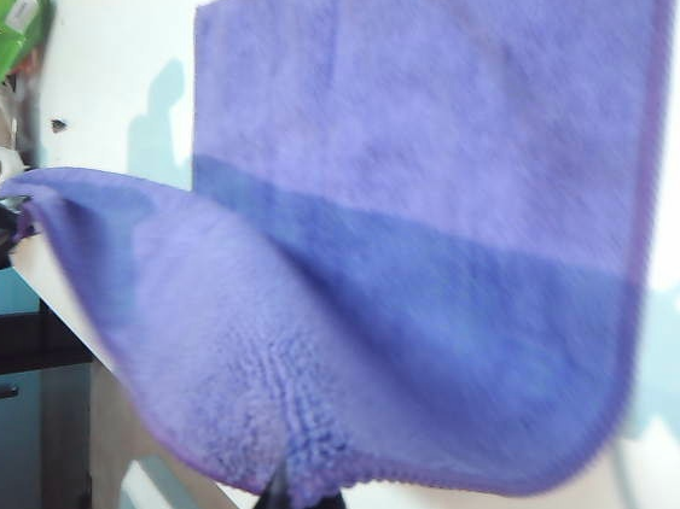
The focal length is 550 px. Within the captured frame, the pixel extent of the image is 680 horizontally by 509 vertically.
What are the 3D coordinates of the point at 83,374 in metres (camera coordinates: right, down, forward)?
(-1.492, 0.701, 3.290)

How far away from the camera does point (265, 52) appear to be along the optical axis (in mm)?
304

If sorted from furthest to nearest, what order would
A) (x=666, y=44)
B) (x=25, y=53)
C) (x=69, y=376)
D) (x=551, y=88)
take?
(x=69, y=376), (x=25, y=53), (x=551, y=88), (x=666, y=44)

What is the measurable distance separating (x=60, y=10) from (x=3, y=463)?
3176mm

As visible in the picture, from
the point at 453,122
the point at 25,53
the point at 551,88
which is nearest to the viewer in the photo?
the point at 551,88

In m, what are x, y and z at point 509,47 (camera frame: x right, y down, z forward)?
(0.057, -0.070, 0.184)

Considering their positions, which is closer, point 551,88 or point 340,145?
point 551,88

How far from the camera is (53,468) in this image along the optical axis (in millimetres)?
3233

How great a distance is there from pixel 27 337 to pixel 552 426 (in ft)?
10.970

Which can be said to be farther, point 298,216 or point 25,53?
point 25,53

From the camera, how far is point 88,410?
3316 mm

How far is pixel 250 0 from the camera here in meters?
0.313

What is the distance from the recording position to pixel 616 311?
0.160 m

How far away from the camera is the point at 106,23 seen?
509 millimetres

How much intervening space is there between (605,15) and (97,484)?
361.6 cm

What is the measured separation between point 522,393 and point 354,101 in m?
0.143

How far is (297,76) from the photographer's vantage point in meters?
0.281

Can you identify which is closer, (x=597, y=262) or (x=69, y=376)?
(x=597, y=262)

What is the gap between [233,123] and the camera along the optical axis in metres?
0.333

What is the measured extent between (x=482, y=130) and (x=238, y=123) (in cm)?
17.8

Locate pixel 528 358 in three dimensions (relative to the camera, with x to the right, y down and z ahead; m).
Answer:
(0.063, 0.035, 0.182)

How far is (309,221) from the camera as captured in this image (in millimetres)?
274

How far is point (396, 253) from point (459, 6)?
0.097 meters
